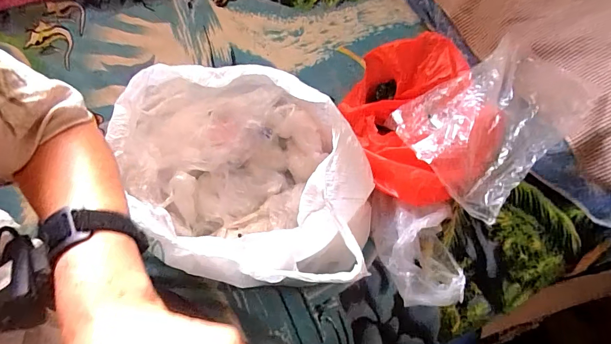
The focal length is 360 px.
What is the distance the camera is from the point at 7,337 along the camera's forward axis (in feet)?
0.88

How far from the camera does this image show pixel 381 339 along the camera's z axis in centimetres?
52.0

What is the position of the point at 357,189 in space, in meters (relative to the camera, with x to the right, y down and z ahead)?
(0.068, 0.023, 0.473)

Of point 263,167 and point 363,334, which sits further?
point 263,167

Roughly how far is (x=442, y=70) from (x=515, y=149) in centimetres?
18.2

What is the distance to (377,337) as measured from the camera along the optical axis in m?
0.52

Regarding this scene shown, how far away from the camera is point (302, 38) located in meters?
0.77

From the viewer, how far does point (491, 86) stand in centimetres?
55.1

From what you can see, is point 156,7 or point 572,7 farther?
point 156,7

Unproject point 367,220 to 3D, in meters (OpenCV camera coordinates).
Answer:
(0.097, 0.076, 0.568)

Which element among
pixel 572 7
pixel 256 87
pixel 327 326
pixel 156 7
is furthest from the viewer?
pixel 156 7

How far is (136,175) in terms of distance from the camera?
0.47m

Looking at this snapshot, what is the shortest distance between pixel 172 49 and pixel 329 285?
0.55 metres

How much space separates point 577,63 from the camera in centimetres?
58.7

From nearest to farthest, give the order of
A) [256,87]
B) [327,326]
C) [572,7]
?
[327,326] < [256,87] < [572,7]

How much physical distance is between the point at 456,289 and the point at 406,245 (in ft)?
0.30

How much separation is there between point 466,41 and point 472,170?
0.32 meters

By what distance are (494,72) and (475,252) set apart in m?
0.28

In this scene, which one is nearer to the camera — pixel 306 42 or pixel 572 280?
pixel 572 280

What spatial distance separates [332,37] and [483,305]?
0.57 m

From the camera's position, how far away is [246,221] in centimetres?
53.9

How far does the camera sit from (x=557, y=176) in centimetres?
60.7

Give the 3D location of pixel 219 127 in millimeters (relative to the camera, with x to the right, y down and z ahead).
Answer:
(-131, -68, 556)
